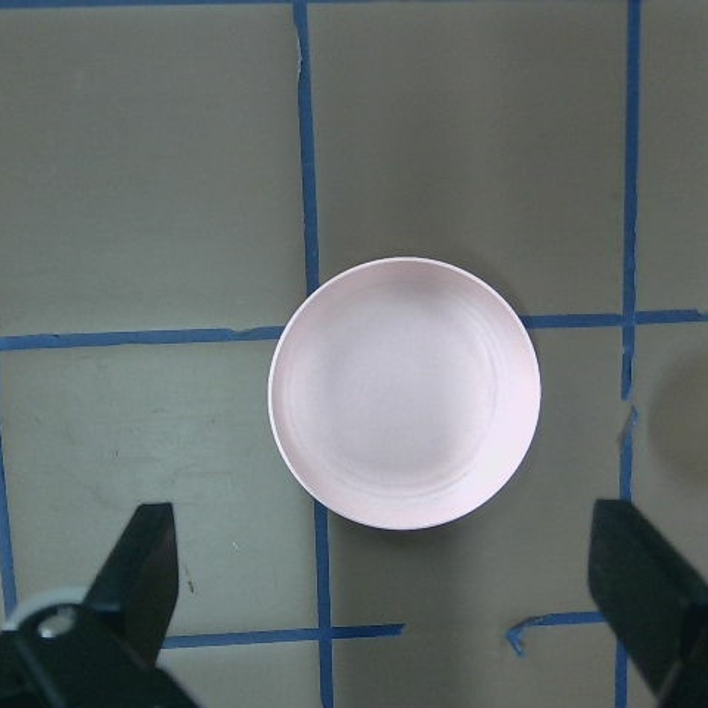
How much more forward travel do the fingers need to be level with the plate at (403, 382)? 0.36 m
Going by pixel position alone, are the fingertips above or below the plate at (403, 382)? below
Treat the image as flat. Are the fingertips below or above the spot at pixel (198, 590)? above
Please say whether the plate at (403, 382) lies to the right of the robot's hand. yes
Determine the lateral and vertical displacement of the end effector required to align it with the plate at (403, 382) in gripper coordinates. right 0.03 m and down 0.06 m
